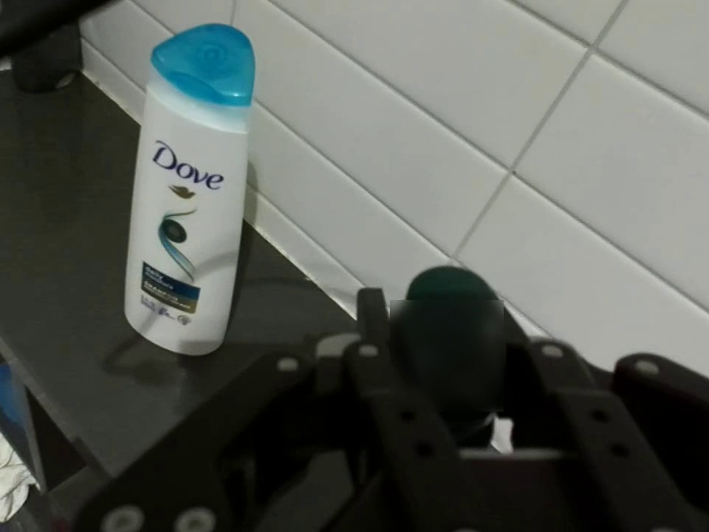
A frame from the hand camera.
### What depth does the camera see the spot at pixel (155,485) at in centimetres?
8.3 cm

### What depth does the camera see the spot at pixel (341,65) at in centimetres?
35.6 cm

### What depth does the camera see the spot at pixel (238,180) at in centimetres?
27.2 cm

### What depth does the camera see the spot at pixel (142,440) at in centimetres?
33.1 cm

### What depth does the camera see the spot at pixel (130,293) at in centimetres?
35.7 cm

### What depth does the camera see the spot at pixel (255,236) at in centimetres?
48.3 cm

